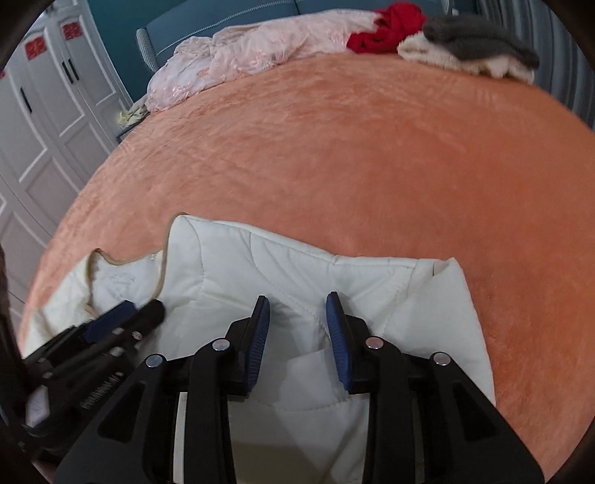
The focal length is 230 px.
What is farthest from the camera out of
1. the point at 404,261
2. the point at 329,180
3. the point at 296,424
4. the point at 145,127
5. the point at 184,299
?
the point at 145,127

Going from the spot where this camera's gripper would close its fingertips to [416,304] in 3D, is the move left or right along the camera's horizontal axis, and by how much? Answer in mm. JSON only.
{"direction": "right", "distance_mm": 60}

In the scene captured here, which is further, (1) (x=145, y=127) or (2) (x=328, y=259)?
(1) (x=145, y=127)

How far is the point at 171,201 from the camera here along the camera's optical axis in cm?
22.9

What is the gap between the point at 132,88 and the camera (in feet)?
3.546

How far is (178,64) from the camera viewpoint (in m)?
0.696

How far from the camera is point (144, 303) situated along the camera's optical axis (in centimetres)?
14.9

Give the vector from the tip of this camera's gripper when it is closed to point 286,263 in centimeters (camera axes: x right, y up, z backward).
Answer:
(-0.7, 2.4, -0.6)

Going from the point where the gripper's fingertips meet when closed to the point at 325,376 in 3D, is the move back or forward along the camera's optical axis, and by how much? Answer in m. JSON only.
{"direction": "back", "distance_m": 0.035}

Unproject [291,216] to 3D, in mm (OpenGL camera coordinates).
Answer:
(-4, 18, -164)

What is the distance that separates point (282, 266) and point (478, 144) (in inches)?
9.05

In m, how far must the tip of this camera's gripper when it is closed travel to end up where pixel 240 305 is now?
0.035

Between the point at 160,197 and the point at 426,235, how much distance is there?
11.03 inches

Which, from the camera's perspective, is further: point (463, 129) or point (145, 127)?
point (145, 127)

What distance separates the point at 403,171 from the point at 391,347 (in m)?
0.142

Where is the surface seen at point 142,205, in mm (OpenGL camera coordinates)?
(-202, 49, -250)

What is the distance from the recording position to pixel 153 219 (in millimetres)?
219

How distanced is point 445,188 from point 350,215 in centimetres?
7.9

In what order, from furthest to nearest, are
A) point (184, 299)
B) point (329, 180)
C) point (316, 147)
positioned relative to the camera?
point (316, 147) → point (329, 180) → point (184, 299)

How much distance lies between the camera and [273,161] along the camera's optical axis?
0.712ft

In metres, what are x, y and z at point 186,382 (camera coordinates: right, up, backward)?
(-0.038, -0.048, -0.062)

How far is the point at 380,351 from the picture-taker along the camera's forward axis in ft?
0.230

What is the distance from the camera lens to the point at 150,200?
0.251 meters

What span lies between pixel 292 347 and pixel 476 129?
0.294 meters

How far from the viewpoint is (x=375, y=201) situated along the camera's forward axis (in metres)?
0.152

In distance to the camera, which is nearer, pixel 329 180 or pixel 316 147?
pixel 329 180

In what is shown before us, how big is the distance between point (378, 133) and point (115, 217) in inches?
14.47
